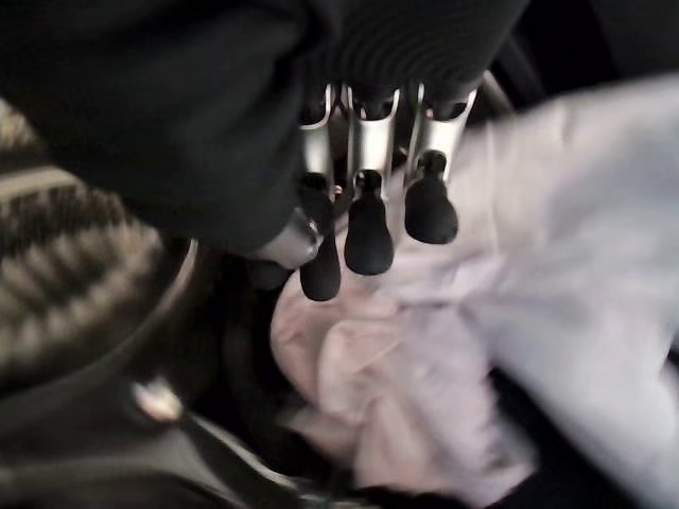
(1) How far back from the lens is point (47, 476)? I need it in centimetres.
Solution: roughly 15.7 centimetres
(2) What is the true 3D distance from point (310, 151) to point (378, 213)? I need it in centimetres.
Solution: roughly 3.4 centimetres
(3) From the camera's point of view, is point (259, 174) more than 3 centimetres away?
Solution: yes
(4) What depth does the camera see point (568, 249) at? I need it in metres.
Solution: roughly 0.143 metres
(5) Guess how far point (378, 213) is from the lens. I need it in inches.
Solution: roughly 4.8 inches
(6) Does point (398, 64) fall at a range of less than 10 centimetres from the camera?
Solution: yes
